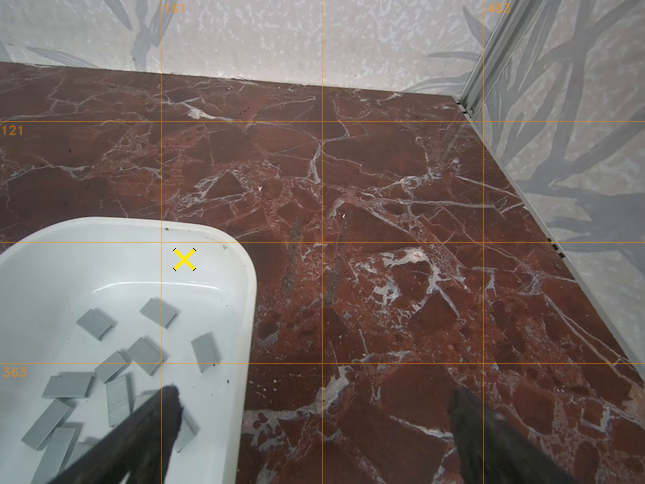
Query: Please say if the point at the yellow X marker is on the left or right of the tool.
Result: Left
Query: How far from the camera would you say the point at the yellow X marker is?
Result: 21.8 cm
